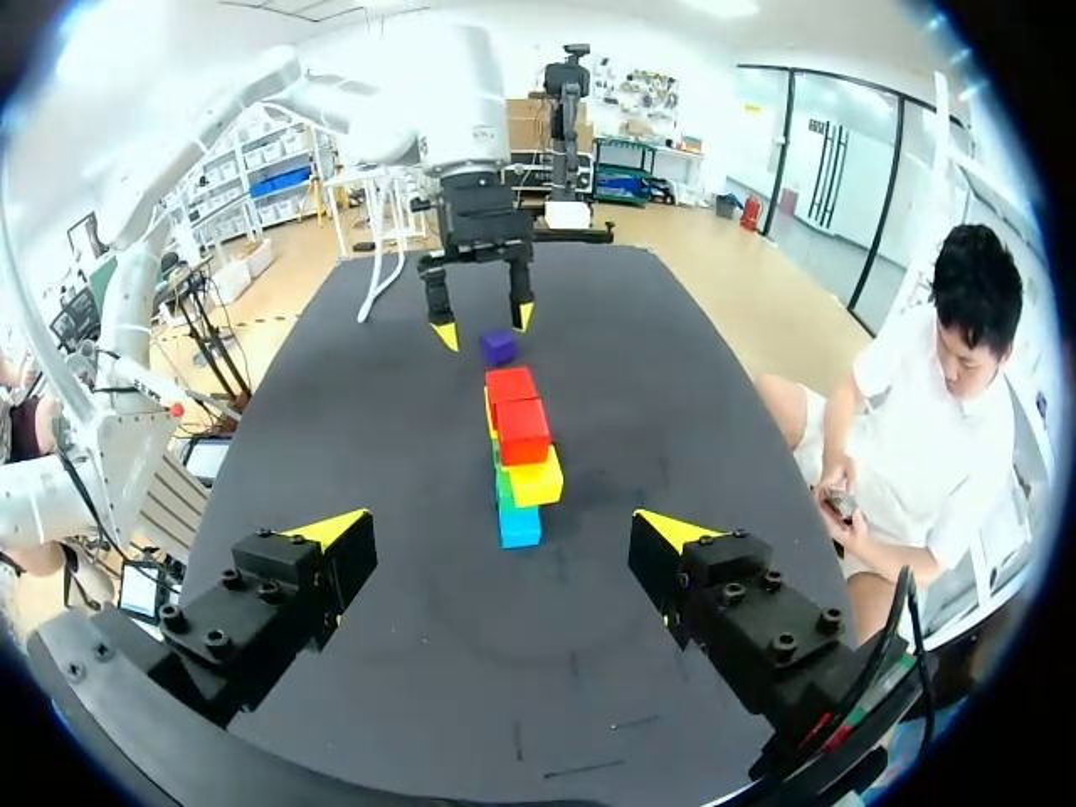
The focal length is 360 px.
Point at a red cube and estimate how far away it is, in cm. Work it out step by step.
Location: (525, 437)
Endpoints: (520, 400), (527, 463)
Size in the image = √((527 − 520)² + (463 − 400)²) = 63 px
Physical size ≈ 4.0 cm
Depth = focal length × physical size / size in the image = 360 × 4.0 / 63 = 22.9 cm
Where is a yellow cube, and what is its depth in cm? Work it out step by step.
Location: (535, 483)
Endpoints: (511, 487), (561, 471)
Size in the image = √((561 − 511)² + (487 − 471)²) = 52 px
Physical size ≈ 3.3 cm
Depth = focal length × physical size / size in the image = 360 × 3.3 / 52 = 22.8 cm
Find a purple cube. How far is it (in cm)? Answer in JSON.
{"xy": [498, 343], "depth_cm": 41.3}
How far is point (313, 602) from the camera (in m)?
0.061
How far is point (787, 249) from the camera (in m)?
3.006
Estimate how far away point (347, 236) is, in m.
2.809
